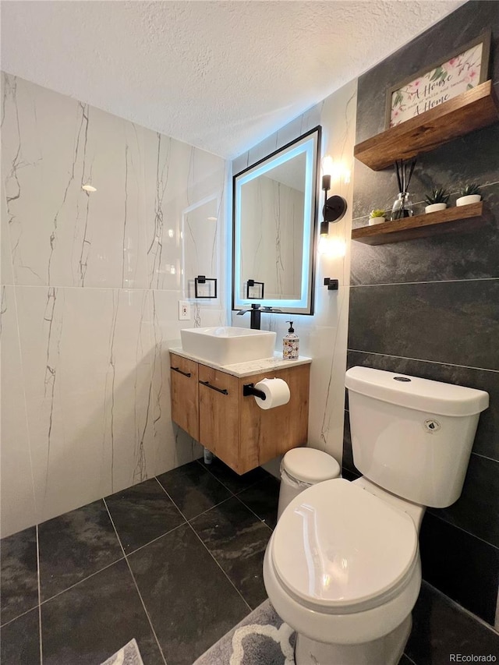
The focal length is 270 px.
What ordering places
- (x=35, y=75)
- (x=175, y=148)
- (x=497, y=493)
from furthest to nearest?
(x=175, y=148) → (x=35, y=75) → (x=497, y=493)

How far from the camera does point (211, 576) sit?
3.81ft

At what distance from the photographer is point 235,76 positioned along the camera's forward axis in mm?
1258

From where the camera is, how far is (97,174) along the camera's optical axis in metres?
1.46

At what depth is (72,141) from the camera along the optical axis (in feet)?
4.55

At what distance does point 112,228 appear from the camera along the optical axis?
5.01 ft

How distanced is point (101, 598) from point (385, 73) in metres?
2.45

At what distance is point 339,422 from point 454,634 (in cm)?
80

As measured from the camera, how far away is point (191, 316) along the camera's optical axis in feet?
6.24

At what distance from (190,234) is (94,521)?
1762 mm

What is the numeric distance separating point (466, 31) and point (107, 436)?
239 centimetres

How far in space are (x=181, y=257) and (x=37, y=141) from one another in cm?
85

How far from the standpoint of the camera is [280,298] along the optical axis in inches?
68.1

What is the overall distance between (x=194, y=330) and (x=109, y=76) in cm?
130

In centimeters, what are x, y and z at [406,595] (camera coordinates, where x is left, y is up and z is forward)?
(-41, -69, 72)

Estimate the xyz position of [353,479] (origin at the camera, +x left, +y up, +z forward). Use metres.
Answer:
(-0.52, -0.73, 1.37)

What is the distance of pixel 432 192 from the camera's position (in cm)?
104

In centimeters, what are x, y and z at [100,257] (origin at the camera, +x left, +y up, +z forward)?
(82, 41, 150)

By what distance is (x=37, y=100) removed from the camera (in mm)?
1288

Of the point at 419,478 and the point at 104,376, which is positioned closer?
the point at 419,478

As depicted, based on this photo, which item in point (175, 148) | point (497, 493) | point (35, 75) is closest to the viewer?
point (497, 493)
